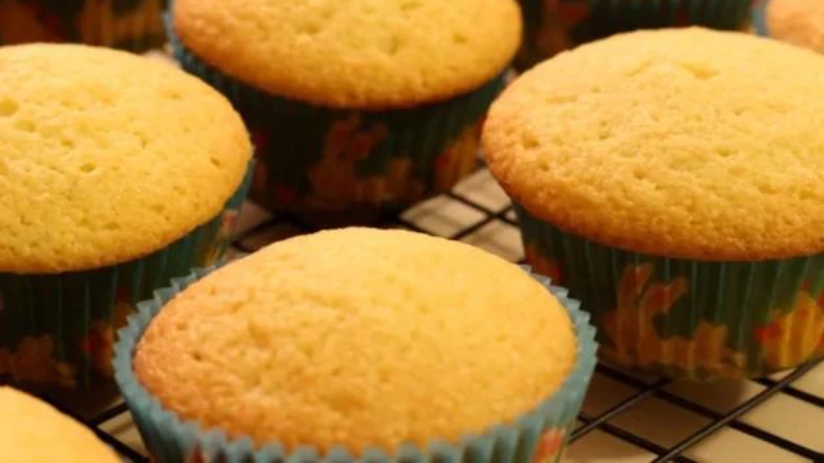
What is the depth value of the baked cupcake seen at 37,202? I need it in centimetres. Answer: Roughly 32.1 cm.
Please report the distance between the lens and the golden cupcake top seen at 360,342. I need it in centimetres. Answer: 28.3 cm, roughly.
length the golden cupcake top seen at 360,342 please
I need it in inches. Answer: Maybe 2.5 in.
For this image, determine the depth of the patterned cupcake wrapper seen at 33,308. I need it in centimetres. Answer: Depth: 32.5 cm.
